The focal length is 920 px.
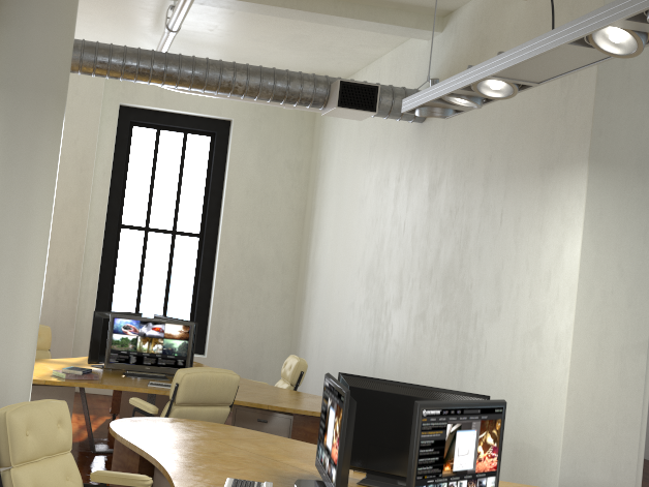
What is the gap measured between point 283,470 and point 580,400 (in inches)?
89.2

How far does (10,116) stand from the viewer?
5.52 metres

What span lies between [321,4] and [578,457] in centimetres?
462

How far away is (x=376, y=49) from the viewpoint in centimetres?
1028

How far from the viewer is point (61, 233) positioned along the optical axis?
11.7 m

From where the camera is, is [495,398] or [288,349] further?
[288,349]

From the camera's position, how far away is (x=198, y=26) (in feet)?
32.5

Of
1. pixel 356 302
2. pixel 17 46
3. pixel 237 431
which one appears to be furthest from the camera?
pixel 356 302

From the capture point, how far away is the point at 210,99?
12.6 m

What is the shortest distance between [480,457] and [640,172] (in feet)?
8.92

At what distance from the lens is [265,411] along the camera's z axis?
792cm

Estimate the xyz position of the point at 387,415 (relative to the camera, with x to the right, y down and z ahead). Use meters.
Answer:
(0.32, 0.91, 4.97)

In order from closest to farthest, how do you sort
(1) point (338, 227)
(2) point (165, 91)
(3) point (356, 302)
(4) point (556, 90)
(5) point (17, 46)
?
1. (5) point (17, 46)
2. (4) point (556, 90)
3. (3) point (356, 302)
4. (1) point (338, 227)
5. (2) point (165, 91)

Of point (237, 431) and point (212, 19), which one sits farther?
point (212, 19)

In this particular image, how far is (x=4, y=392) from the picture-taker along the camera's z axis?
5.49 meters

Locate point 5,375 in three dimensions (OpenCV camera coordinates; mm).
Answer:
(-1978, 827, 5495)

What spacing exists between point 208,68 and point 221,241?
4.48 metres

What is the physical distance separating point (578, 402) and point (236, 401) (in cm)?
274

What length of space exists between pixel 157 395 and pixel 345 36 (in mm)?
4312

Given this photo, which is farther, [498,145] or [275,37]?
[275,37]

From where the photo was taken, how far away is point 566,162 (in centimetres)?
656

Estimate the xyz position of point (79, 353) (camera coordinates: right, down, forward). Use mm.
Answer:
(-3290, 1477, 12001)

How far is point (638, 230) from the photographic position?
21.0 ft
